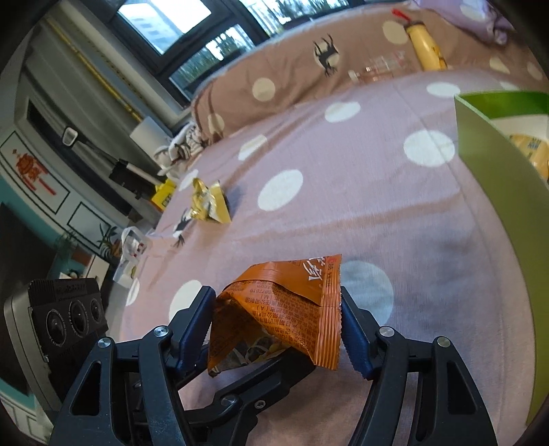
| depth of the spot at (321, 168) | 25.4 cm. |
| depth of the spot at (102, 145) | 102.7 cm. |
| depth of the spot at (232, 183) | 35.5 cm. |
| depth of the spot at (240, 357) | 10.5 cm. |
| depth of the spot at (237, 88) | 48.8 cm. |
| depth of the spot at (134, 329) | 27.0 cm. |
